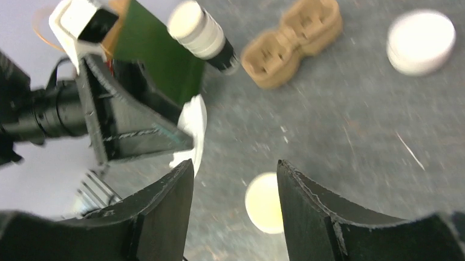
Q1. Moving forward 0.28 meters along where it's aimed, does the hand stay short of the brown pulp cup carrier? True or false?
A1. true

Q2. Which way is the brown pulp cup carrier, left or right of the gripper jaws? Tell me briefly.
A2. It's right for the brown pulp cup carrier.

